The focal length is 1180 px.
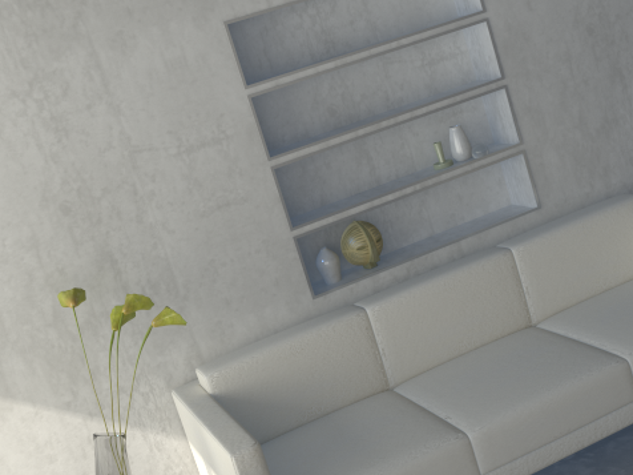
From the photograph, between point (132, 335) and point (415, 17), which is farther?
point (415, 17)

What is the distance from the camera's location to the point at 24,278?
380 centimetres

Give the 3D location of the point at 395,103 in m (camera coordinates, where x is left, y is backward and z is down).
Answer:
(-0.29, -4.35, -0.50)

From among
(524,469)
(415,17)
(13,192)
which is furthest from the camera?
(415,17)

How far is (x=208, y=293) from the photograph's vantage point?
3984 millimetres

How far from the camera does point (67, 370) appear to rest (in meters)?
3.87

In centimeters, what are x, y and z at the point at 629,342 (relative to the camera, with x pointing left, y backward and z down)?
(-98, -363, 33)

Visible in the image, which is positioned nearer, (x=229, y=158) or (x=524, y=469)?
(x=524, y=469)

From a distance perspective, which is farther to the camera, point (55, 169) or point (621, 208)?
point (621, 208)

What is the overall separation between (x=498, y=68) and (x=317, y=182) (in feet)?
2.55

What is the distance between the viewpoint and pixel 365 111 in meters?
4.31

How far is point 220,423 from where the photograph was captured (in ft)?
11.4

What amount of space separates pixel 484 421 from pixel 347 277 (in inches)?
38.1

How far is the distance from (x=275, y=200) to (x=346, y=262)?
466mm

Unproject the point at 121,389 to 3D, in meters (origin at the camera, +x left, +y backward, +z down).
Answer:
(0.62, -3.93, 0.49)

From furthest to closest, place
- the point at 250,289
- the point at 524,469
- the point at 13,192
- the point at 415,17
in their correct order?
the point at 415,17 > the point at 250,289 > the point at 13,192 > the point at 524,469

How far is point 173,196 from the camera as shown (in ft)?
12.8

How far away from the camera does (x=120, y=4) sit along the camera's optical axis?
380 cm

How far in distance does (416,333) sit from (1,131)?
1.47 m

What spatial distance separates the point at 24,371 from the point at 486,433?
1.46 meters

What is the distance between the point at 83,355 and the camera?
12.7 ft

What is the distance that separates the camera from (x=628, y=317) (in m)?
3.82

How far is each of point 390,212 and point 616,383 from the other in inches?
47.0
